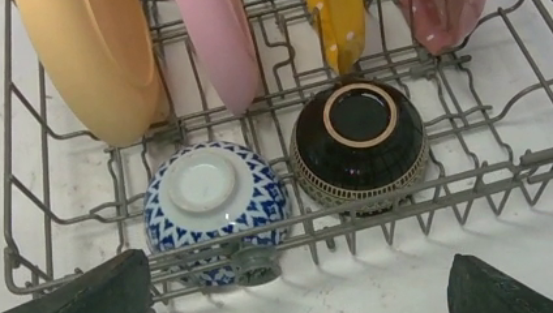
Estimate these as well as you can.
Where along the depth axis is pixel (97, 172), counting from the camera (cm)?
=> 50.2 centimeters
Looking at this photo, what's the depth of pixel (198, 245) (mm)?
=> 346 millimeters
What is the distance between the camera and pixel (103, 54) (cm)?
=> 39.0 centimeters
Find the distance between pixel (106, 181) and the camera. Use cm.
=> 49.6 centimeters
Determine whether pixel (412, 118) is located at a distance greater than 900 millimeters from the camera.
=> no
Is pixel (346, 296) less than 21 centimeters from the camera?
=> no
